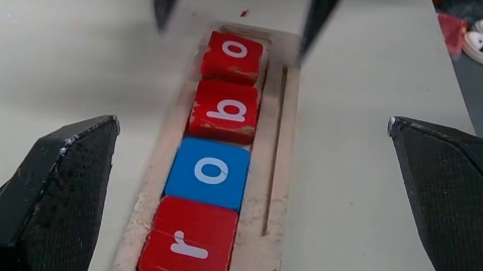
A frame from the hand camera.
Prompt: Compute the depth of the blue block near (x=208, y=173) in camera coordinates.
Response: Around 155 millimetres.

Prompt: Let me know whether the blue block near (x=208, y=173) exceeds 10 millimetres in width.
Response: Yes

